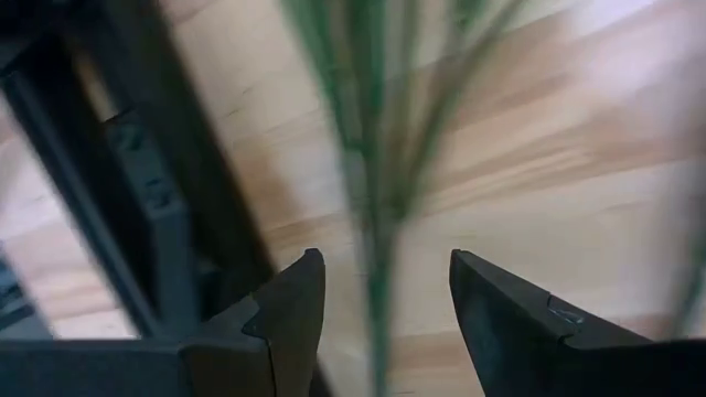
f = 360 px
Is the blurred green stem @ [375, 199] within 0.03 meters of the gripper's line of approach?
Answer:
yes
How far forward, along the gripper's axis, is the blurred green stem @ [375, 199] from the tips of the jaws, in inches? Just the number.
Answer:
0.5
